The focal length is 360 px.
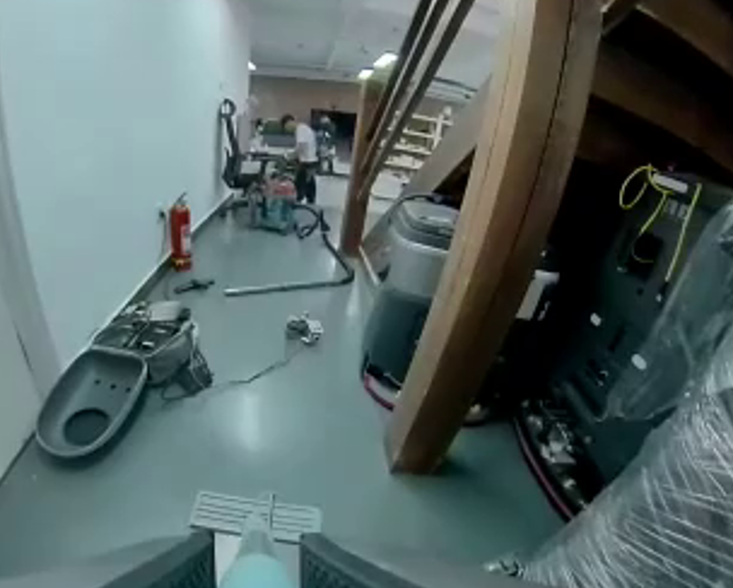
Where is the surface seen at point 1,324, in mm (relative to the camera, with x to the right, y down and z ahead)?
(-1154, 60, 790)

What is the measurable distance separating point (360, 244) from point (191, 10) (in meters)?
2.522

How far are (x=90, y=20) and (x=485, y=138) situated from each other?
168.3 centimetres

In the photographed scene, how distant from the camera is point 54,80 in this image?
0.992 m

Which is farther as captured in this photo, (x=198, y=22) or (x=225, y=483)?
(x=198, y=22)

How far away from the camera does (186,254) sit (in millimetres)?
2723

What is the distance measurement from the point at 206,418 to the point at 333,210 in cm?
343.5

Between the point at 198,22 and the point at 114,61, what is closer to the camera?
the point at 114,61

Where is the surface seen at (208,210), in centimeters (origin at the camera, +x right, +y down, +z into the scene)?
(-165.2, -94.6, 367.8)

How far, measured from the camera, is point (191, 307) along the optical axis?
2129mm

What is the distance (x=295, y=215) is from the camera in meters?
4.246

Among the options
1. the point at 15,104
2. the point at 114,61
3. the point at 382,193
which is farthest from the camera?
the point at 382,193

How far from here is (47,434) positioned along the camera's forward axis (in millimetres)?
909

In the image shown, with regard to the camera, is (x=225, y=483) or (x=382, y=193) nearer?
(x=225, y=483)

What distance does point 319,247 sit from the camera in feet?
12.142

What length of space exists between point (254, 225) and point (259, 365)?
104.50 inches

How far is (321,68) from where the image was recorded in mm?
4083

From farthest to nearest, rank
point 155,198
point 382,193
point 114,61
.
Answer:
point 382,193 > point 155,198 > point 114,61

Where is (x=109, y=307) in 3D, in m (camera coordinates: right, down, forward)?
(-1.382, 0.039, 1.662)

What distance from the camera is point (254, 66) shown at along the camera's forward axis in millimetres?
4051

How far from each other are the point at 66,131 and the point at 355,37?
3.686m

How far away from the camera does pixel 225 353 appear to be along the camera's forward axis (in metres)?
1.771

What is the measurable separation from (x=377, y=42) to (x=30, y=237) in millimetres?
4105
